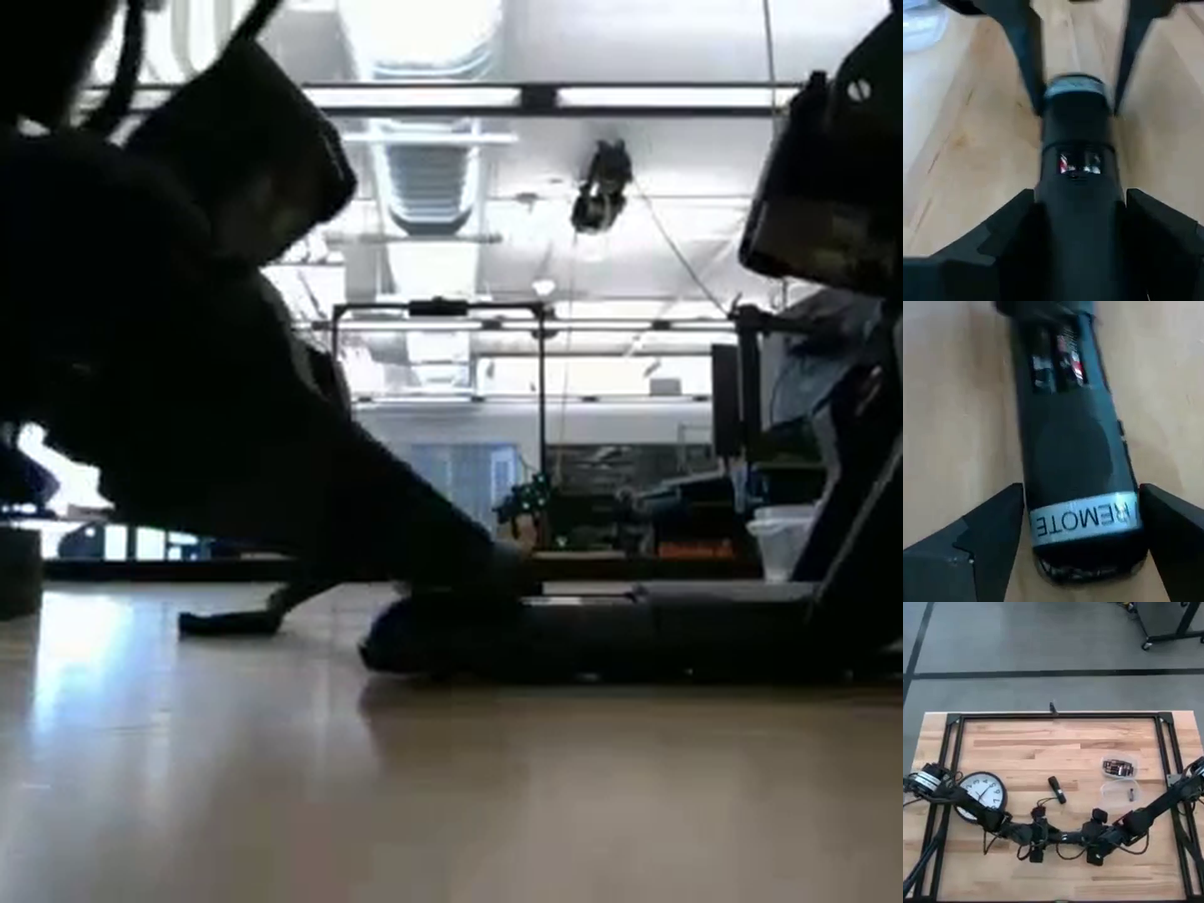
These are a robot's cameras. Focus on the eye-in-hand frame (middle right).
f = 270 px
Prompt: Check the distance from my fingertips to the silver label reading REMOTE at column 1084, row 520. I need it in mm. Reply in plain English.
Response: Straight-line range from the fingertips to the silver label reading REMOTE at column 1084, row 520: 21 millimetres.

